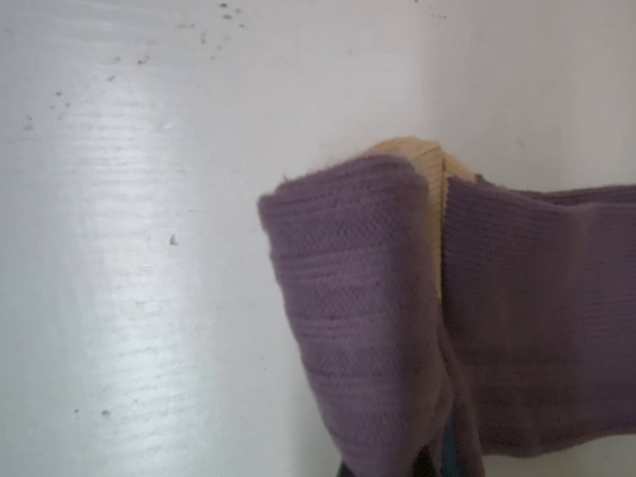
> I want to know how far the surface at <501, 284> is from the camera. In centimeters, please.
11.8 cm
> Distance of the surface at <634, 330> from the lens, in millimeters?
123 mm
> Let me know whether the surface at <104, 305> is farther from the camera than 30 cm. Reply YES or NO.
NO
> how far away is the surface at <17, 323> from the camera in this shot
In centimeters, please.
12.1 cm
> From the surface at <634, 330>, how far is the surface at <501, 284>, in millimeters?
64 mm
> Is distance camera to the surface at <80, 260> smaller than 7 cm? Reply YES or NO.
NO
